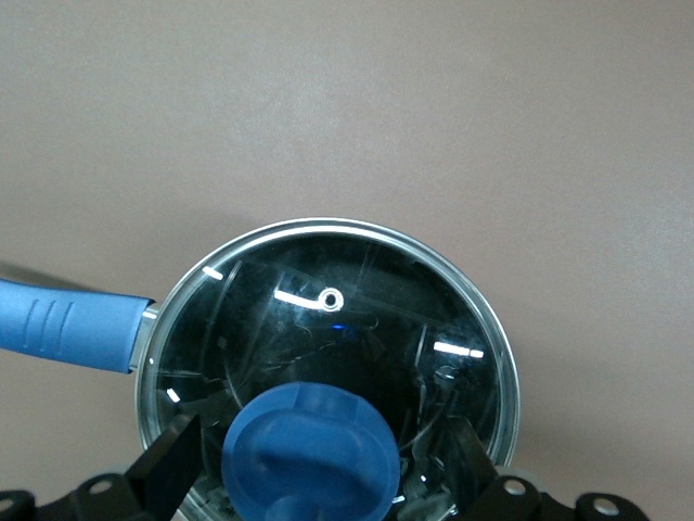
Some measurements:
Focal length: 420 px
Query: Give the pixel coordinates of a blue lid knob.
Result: <311, 435>
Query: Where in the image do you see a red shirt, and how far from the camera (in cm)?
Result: Not visible.
